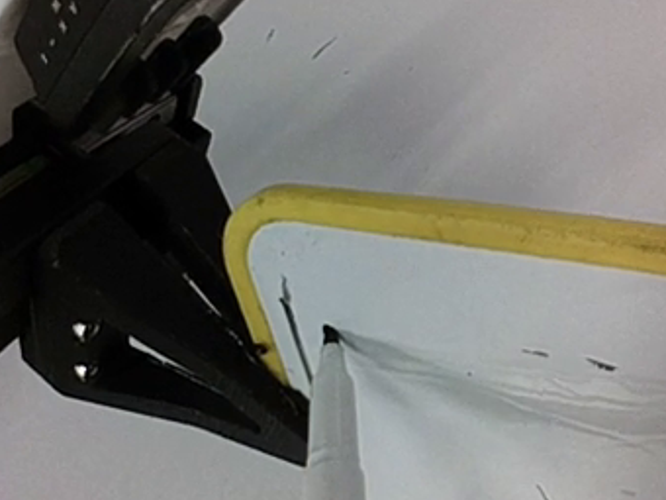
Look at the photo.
What's the front-to-back distance from the point at column 263, row 234 to the point at column 539, row 38, relative to the camera? Tell me briefly.
Answer:
I'd say 28.3 cm.
What's the front-to-back distance from the point at column 332, row 238 to the point at column 114, row 391, relative to the camera? Tell me briefly.
Answer:
I'd say 4.8 cm.
What's the front-to-back distance from the point at column 93, row 363 to the point at column 147, row 479, relative to the camera? Tell me briefly.
Answer:
I'd say 17.6 cm.
How far off is the point at column 271, row 130 from whoever took this picture? Tell me briefly.
Answer:
The depth is 46.3 cm.
Determine the distance from the point at column 332, row 238 to the point at column 114, row 391. Tell me briefly.
Answer:
Close to 8.5 cm.
Measure how far the point at column 263, row 234 and the point at column 93, row 363 are from each other. Tell me briefly.
Answer:
About 6.9 cm.
How distant is the point at column 147, row 479 from the point at column 539, row 38? Tell me briefly.
Answer:
36.1 cm or so.
